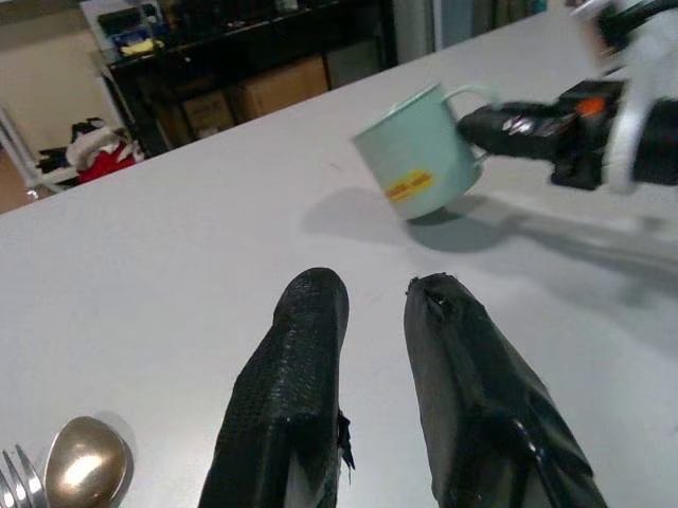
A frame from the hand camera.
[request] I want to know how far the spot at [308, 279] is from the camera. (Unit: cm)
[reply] 9 cm
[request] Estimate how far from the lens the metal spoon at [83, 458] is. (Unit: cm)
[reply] 22 cm
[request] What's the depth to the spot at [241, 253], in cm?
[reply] 38 cm
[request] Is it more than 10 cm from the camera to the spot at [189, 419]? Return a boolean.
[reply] true
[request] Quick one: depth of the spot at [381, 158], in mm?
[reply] 305 mm
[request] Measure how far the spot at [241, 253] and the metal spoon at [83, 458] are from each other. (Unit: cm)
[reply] 20 cm
